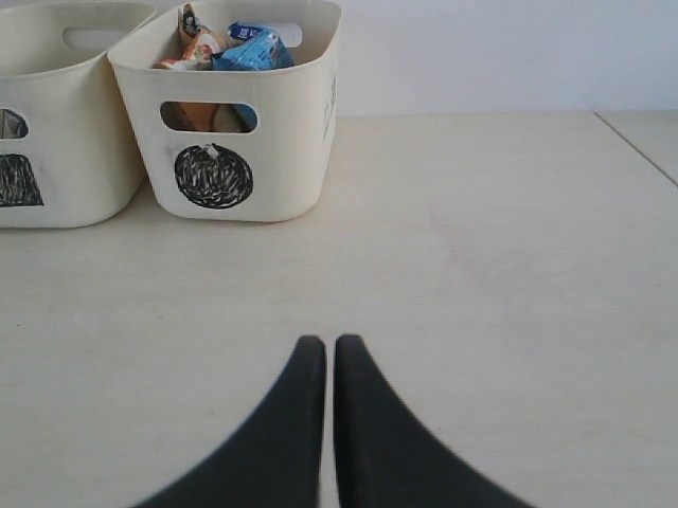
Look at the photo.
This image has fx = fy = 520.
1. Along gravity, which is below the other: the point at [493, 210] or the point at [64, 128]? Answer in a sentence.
The point at [493, 210] is lower.
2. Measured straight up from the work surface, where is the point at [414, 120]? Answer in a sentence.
It's 0.0cm up.
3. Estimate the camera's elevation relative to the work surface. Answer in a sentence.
The camera is at 26.8cm.
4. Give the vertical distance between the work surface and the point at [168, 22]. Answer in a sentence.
Its height is 14.0cm.
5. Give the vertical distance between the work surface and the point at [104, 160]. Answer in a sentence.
It's 6.1cm up.
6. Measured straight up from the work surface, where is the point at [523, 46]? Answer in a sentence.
Its height is 8.6cm.
